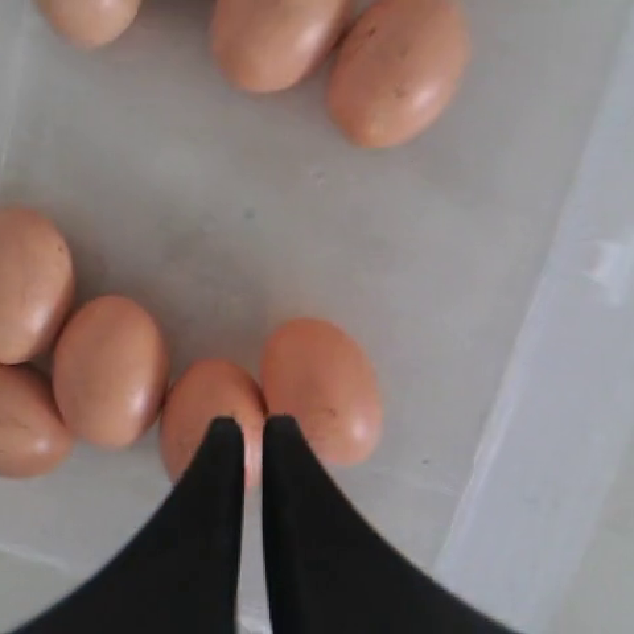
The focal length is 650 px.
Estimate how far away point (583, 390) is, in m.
0.280
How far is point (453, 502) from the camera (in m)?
0.291
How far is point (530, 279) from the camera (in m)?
0.273
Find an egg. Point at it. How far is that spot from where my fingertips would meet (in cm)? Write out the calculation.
Where the fingertips would meet: pixel (257, 462), depth ≈ 12.0 cm
Egg: pixel (402, 60), depth ≈ 21.1 cm
Forward = object depth - fingertip depth = 21.1 - 12.0 = 9.1 cm
Right of the fingertips ≈ 4.6 cm
Down from the fingertips ≈ -10.6 cm
Straight-line distance = √(forward² + right² + down²) = √(9.1² + 4.6² + (-10.6)²) = 14.7 cm
